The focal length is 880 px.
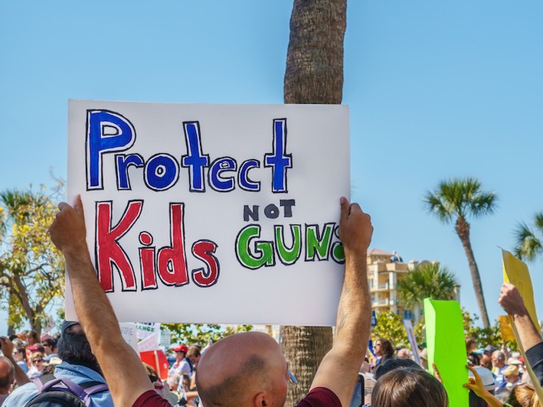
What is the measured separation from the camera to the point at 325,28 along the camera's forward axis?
23.2ft

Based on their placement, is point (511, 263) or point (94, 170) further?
point (511, 263)

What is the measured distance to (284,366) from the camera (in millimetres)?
2481

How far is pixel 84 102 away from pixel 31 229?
108ft

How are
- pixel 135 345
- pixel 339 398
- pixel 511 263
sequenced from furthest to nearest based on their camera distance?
pixel 135 345 → pixel 511 263 → pixel 339 398

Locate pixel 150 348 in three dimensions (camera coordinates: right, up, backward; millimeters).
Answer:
(-1716, -2058, -12468)

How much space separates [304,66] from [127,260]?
4119mm

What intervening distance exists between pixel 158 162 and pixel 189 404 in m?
8.35

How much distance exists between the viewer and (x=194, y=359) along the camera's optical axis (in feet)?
51.4

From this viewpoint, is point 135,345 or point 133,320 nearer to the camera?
point 133,320

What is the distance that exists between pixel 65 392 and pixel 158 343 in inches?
364

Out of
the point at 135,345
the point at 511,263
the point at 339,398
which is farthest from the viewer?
the point at 135,345

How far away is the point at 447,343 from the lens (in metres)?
6.33

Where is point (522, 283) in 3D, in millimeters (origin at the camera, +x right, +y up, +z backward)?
(1168, -372, -4094)

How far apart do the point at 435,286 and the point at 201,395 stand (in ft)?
131

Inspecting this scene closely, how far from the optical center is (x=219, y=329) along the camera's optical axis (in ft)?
85.7

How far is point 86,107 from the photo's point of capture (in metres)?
3.23

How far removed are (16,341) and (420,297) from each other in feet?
89.0

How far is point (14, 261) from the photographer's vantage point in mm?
34620

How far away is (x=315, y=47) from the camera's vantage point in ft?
22.9

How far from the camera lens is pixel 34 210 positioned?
3619cm

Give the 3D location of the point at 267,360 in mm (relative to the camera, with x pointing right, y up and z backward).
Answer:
(-11, -432, -2413)

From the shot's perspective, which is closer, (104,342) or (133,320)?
(104,342)
